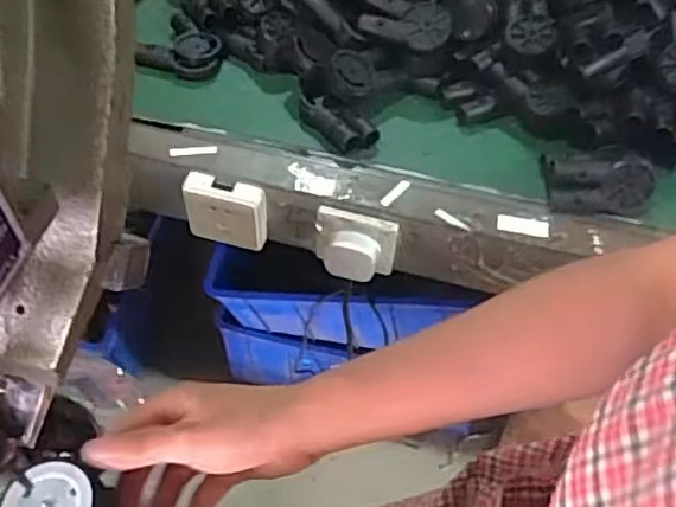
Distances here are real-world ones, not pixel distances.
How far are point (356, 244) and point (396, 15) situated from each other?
270 mm

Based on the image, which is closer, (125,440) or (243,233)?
(125,440)

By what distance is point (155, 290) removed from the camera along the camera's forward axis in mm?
1295

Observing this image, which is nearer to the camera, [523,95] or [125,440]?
[125,440]

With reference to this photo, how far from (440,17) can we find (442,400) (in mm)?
540

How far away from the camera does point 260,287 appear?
1.107m

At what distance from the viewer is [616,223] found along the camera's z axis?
736mm

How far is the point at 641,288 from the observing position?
15.26 inches

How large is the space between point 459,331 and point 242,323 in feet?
2.868

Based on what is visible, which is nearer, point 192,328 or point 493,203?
point 493,203

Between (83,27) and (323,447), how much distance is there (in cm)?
25.1

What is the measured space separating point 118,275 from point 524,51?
2.080 feet

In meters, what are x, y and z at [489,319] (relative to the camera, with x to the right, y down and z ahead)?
(0.085, 0.037, 0.408)

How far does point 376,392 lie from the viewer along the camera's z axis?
0.397 metres

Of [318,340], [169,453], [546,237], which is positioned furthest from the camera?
[318,340]

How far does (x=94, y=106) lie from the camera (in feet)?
0.857

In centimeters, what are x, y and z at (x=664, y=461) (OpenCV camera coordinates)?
(11.6, 7.4, 25.7)

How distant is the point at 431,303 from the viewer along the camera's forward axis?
3.538 ft

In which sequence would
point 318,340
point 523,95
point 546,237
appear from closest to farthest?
1. point 546,237
2. point 523,95
3. point 318,340

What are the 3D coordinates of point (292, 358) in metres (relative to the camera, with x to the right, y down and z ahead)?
(-0.080, 0.185, 1.271)

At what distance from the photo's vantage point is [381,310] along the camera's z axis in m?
1.126

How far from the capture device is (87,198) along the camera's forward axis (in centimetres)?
27.0

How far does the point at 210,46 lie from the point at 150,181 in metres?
0.191
